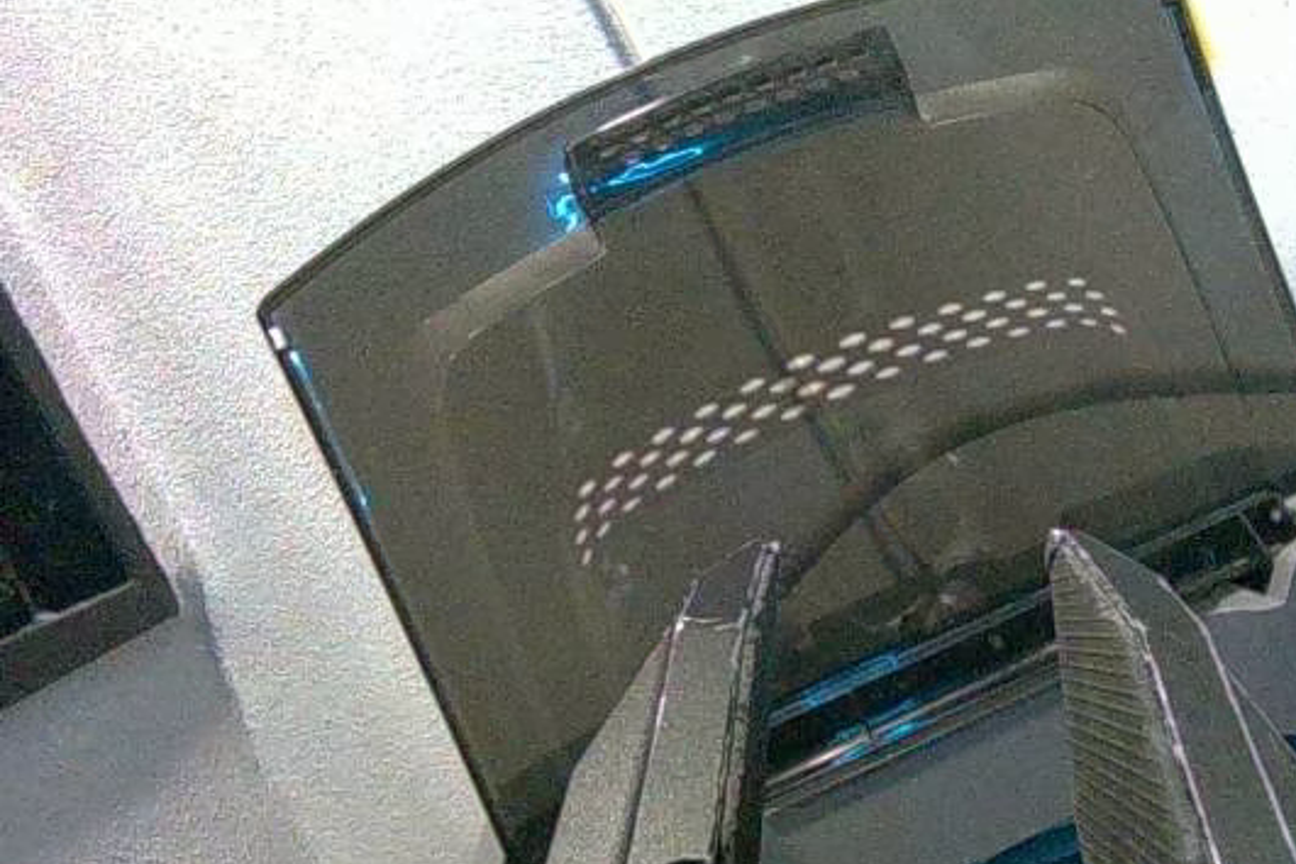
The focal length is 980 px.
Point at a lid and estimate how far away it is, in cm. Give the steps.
Pixel: (892, 281)
Endpoints: (378, 563), (1238, 168)
Apparent span = sqrt((1238 - 378)^2 + (563 - 168)^2) = 946 px
Physical span ≈ 42.9 cm
Depth = focal length * physical span / apparent span = 980 * 42.9 / 946 = 44.4 cm
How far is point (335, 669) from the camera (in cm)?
56.3
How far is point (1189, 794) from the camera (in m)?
0.071
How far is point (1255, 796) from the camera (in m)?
0.071
